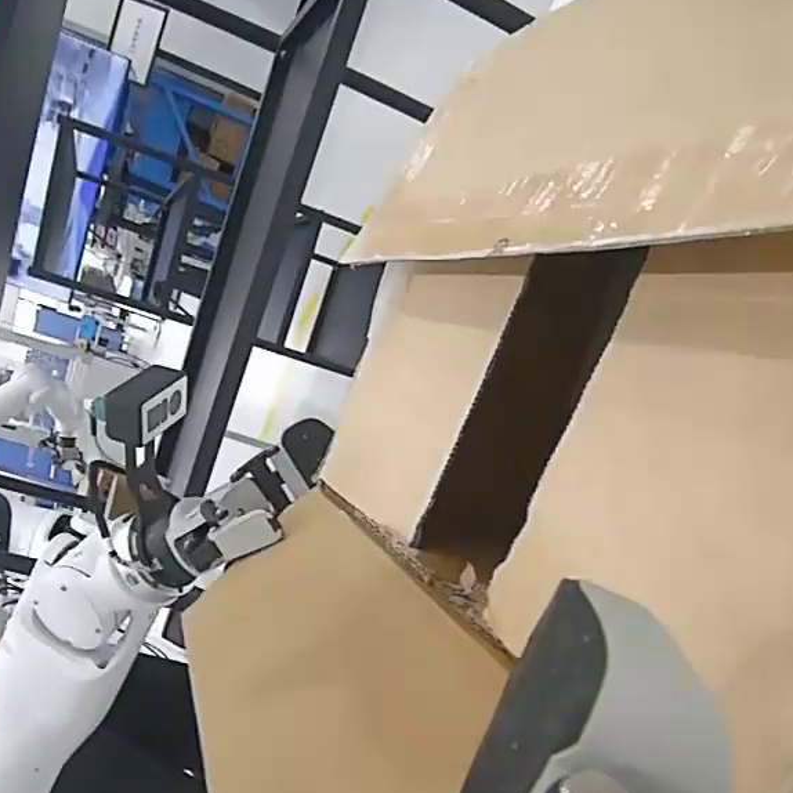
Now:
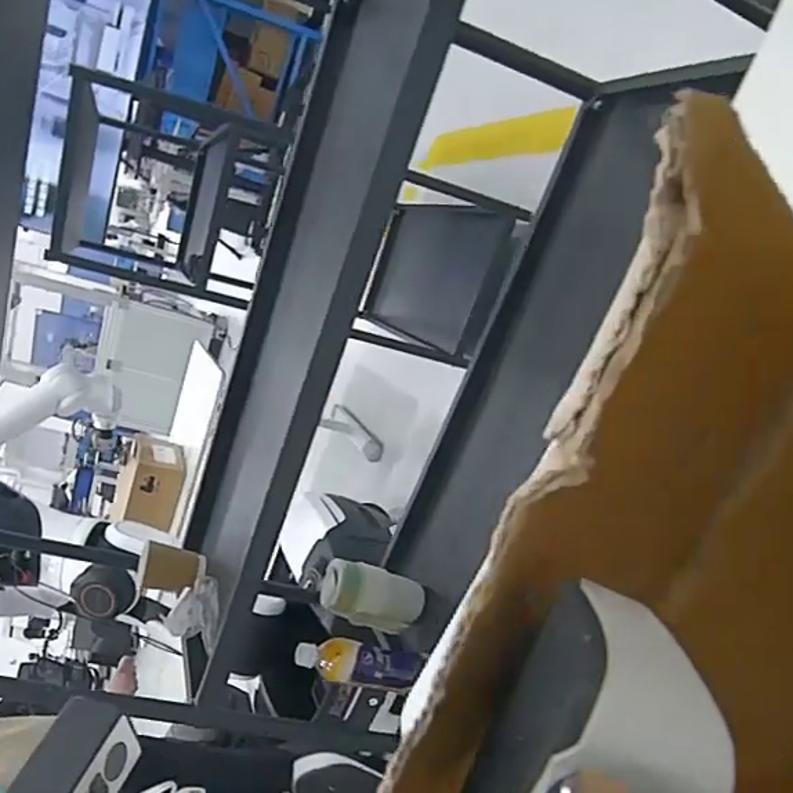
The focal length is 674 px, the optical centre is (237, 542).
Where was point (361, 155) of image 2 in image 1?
[284, 147]
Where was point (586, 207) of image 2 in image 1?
hidden
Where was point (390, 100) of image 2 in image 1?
[302, 106]
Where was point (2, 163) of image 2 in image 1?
[17, 152]
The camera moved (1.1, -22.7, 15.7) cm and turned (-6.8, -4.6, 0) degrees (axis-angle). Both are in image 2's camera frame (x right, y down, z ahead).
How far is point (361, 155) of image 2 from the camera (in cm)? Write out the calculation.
Match in image 1: (284, 147)
Lens distortion: too large to triangulate
Depth ≈ 54.0 cm
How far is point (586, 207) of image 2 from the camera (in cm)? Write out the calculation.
Match in image 1: hidden, so can't triangulate
Depth ≈ 81.2 cm
